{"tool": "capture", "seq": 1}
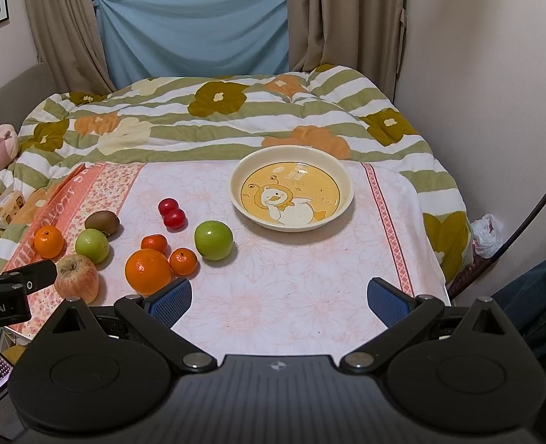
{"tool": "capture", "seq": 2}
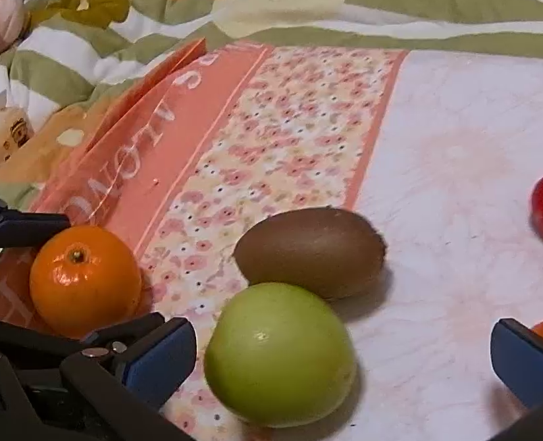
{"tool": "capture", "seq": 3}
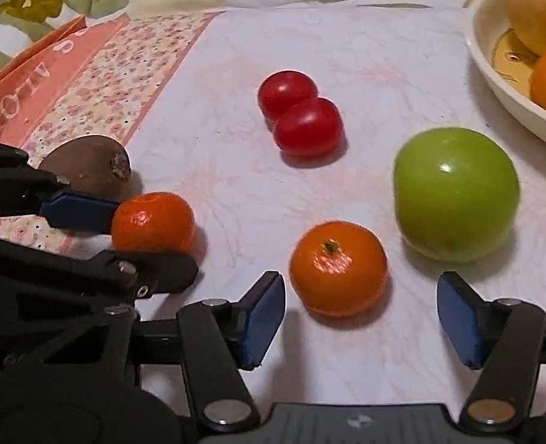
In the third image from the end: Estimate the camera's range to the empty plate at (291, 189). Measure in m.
0.453
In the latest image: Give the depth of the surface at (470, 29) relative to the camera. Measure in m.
0.214
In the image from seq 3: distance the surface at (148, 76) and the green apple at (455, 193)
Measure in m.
0.255
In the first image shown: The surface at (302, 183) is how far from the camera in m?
0.460
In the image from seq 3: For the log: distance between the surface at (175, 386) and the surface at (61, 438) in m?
0.109
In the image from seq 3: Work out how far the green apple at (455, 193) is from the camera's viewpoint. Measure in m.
0.146
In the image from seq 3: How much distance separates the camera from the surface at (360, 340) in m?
0.165
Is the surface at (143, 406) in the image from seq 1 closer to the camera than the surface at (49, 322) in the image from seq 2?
Yes
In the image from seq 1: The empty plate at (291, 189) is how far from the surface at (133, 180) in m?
0.309
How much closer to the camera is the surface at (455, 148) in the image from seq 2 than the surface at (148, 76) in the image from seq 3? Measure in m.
0.067
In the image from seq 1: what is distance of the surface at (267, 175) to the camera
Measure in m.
0.476
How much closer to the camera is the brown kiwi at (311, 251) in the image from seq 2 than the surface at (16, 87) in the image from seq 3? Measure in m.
0.148
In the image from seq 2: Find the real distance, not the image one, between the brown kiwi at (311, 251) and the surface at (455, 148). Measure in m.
0.116
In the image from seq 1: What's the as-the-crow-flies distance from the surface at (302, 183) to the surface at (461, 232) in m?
0.496
